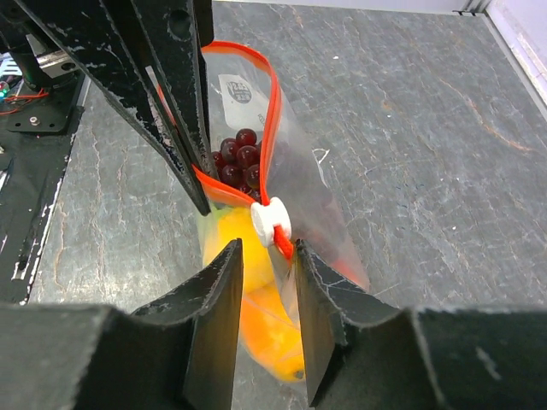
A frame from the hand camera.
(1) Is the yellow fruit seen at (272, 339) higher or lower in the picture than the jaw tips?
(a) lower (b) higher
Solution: (a)
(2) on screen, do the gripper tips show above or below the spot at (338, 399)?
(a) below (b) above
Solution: (b)
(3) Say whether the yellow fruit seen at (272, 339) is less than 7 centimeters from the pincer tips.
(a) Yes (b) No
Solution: (b)
